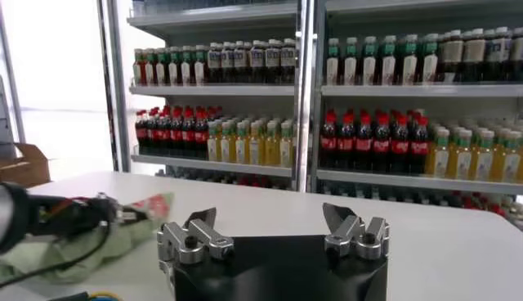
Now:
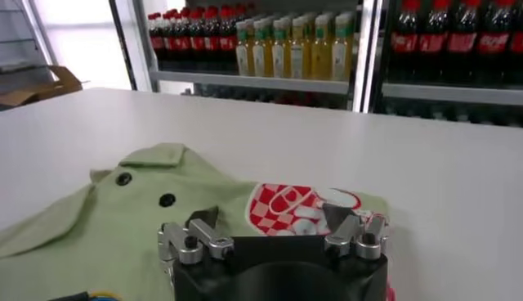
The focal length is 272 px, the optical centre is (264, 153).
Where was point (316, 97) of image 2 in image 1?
[270, 179]
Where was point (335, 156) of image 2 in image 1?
[274, 217]
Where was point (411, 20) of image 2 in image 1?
[330, 128]
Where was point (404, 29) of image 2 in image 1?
[327, 134]
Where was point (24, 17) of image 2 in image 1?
[2, 100]
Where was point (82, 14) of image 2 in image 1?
[63, 100]
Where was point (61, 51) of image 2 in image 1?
[33, 130]
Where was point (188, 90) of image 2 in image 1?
[161, 171]
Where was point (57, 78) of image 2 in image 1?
[21, 155]
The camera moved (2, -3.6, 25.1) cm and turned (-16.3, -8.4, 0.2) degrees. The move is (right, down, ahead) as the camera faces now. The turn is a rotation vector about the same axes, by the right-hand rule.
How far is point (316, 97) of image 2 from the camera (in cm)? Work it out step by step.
Same point in image 1: (270, 179)
Lens distortion: small
Without the rotation = (270, 179) rotated by (16.3, 8.4, -0.2) degrees = (311, 100)
Disparity in x = 311 − 316 = -5 px, too small to triangulate
Estimated depth ≈ 114.8 cm
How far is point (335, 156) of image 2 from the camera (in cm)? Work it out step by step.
Same point in image 1: (274, 217)
Lens distortion: small
Without the rotation = (274, 217) rotated by (16.3, 8.4, -0.2) degrees = (314, 139)
Disparity in x = 314 − 335 = -21 px
Pixels from centre = 314 − 264 = 50 px
Depth = (focal length × move right − pixels from centre × move ahead) / disparity = (272 × 2 − 50 × 25.1) / (-21) = (544 − 1255) / (-21) = -711 / (-21) = 33.9 cm
